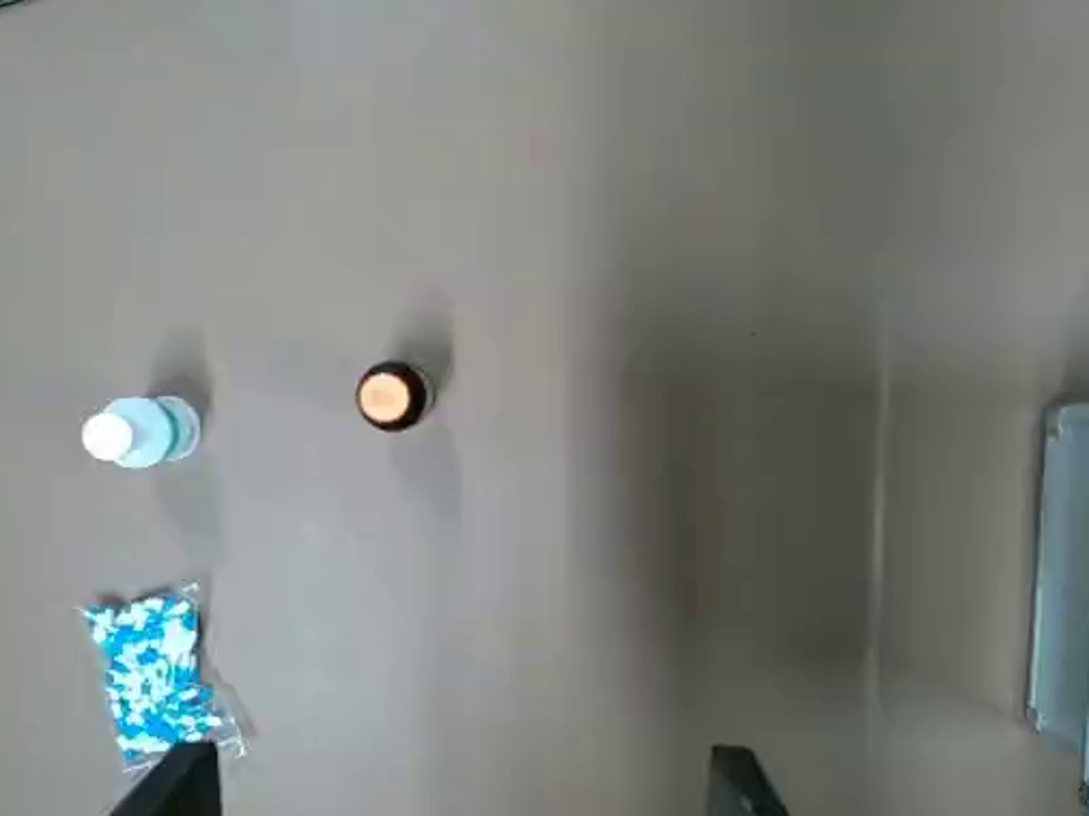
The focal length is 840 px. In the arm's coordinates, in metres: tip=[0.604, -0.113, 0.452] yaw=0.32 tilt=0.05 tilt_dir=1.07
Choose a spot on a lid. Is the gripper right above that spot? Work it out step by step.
Lid: pixel (106, 433)
Where the gripper would land: (491, 498)
Gap right in the image ≈ -0.232 m
Gap up in the image ≈ 0.051 m
Image right, in the arm's axes = (cos(yaw), sin(yaw)) = (cos(0.32), sin(0.32)) = (0.949, 0.315)
Image up, in the arm's axes = (-sin(yaw), cos(yaw)) = (-0.315, 0.949)
Move = gap right × image right + gap up × image up = -0.232 × (0.949, 0.315) + 0.051 × (-0.315, 0.949) = (-0.236, -0.025) m
Target = tip + move = (0.604, -0.113) + (-0.236, -0.025) = (0.368, -0.138) m
Length of the move = √((-0.236)² + (-0.025)²) = 0.237 m
Lined up (within 0.02 m)? 0.237 ≥ 0.02, so no
